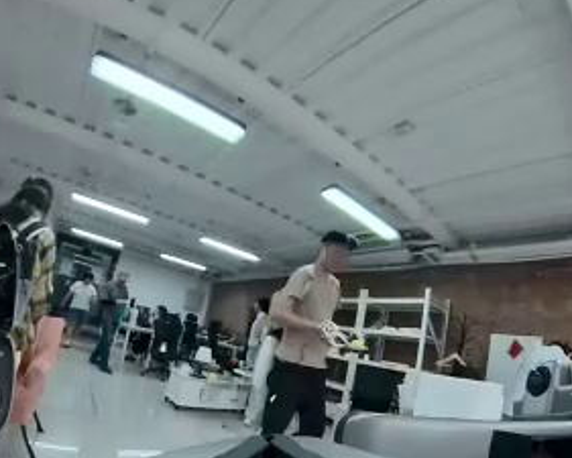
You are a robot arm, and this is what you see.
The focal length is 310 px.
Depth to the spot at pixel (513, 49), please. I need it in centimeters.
163 centimeters.
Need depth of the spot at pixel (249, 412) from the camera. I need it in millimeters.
3207 millimeters.
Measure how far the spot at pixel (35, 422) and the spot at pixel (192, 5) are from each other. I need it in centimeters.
320 centimeters.
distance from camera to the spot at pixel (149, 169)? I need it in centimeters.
377 centimeters.
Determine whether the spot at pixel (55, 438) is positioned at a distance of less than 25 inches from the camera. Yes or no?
No.
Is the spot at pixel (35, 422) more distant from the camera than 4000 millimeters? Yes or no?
No.
